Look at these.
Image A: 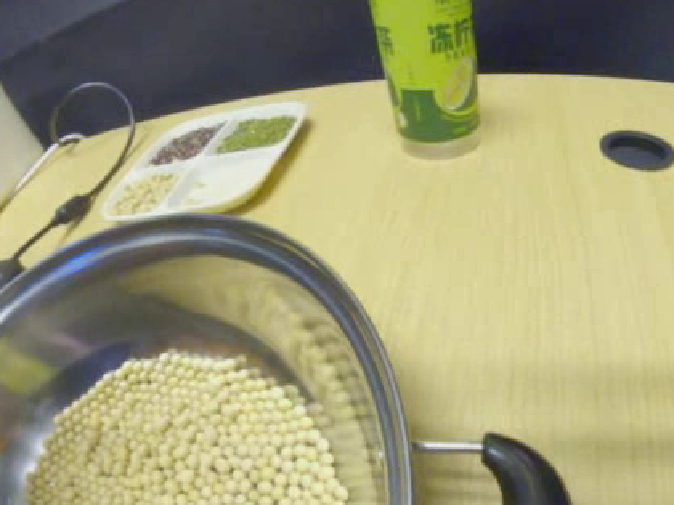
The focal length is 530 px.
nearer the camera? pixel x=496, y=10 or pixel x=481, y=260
pixel x=481, y=260

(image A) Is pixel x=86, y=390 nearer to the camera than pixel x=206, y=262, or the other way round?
pixel x=206, y=262

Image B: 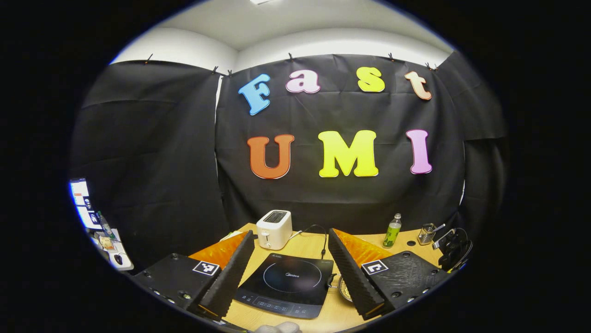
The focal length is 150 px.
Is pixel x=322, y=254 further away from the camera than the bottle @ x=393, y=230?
Yes.

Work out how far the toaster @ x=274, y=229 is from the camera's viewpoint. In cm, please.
55.7

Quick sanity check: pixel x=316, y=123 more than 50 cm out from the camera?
Yes.

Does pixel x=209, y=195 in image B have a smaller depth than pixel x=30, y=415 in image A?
No.

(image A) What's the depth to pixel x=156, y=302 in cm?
24.7

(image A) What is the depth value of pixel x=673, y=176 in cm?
30.2

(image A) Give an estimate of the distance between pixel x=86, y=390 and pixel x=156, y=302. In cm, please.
7.6

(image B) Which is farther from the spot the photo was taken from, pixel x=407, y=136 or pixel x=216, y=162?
pixel x=216, y=162

